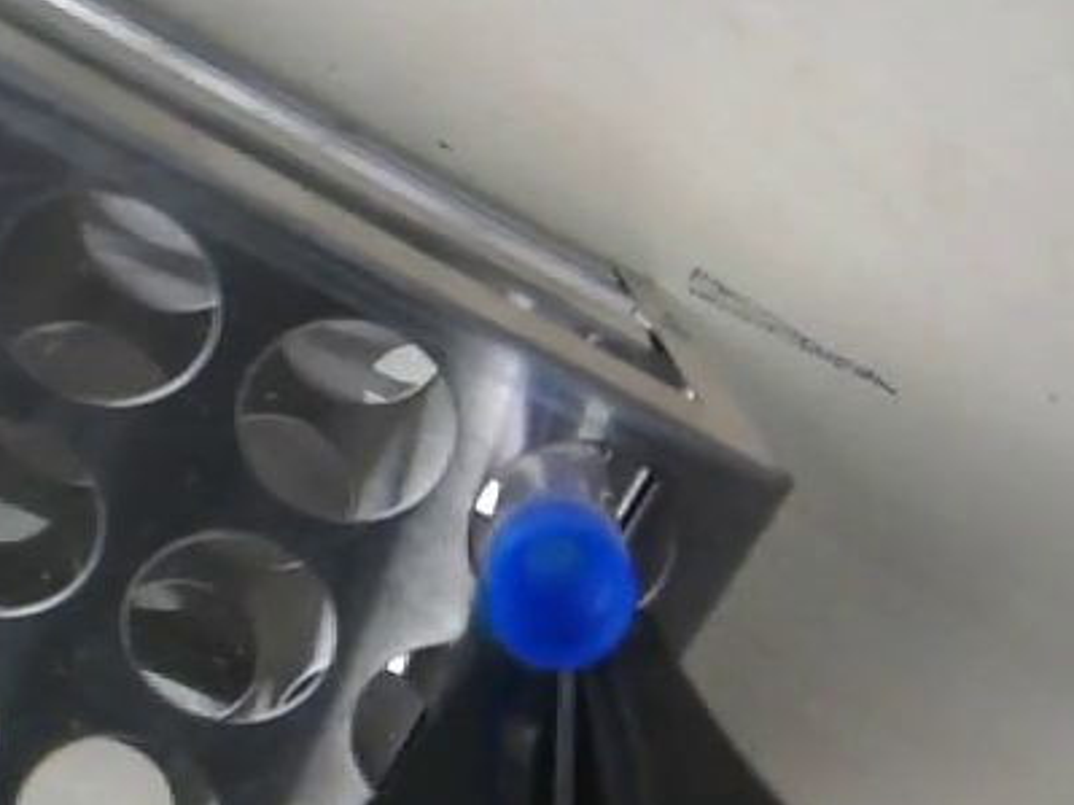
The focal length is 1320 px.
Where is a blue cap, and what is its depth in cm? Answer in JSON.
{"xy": [558, 566], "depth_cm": 10.2}
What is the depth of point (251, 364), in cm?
12.9
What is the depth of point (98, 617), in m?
0.136
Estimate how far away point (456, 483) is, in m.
0.135
